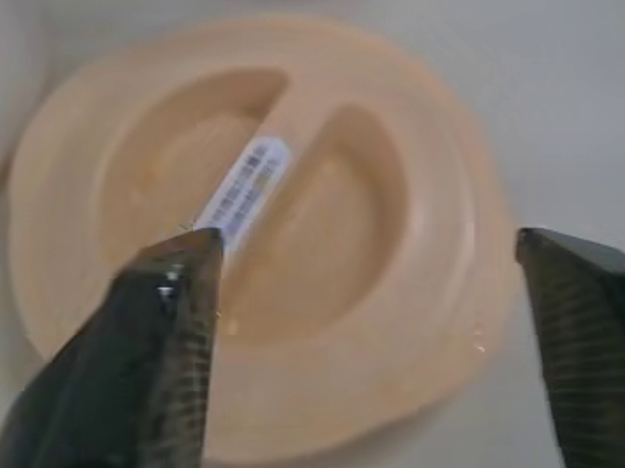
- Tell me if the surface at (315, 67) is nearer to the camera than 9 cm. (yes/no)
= No
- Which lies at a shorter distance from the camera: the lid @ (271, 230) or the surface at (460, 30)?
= lid @ (271, 230)
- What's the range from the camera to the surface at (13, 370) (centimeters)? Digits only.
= 18.9
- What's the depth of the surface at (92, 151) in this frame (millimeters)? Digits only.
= 196
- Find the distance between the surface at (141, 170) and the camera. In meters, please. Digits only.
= 0.196
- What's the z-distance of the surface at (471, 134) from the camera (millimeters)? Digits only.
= 194
